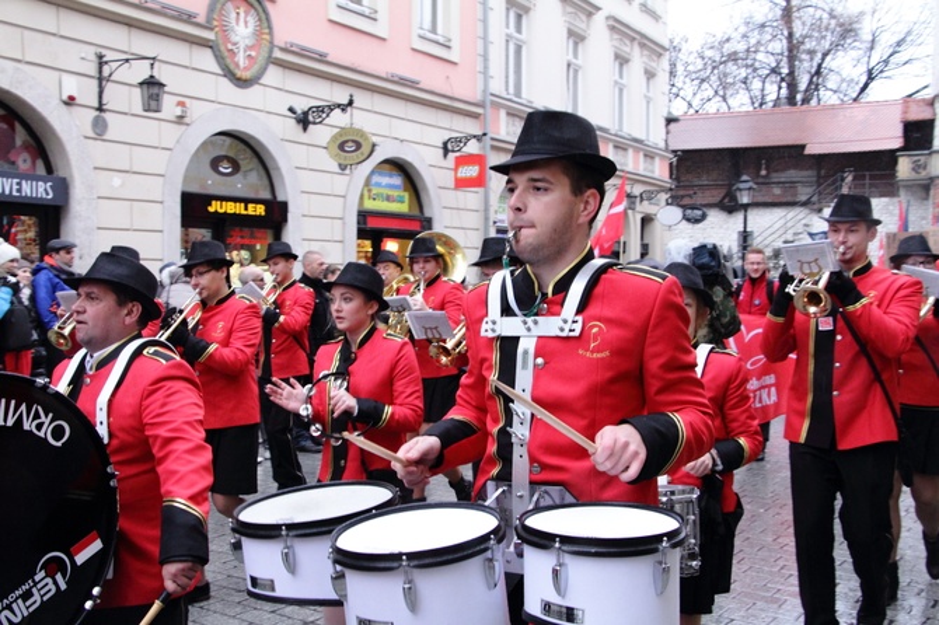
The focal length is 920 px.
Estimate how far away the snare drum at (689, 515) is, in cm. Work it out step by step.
Edge pixels: (680, 484), (681, 577)
Actual size ~ 34.9 cm
Apparent size = sqrt((681 - 680)**2 + (577 - 484)**2) = 93 px
Depth = focal length * actual size / apparent size = 920 * 34.9 / 93 = 345.2 cm
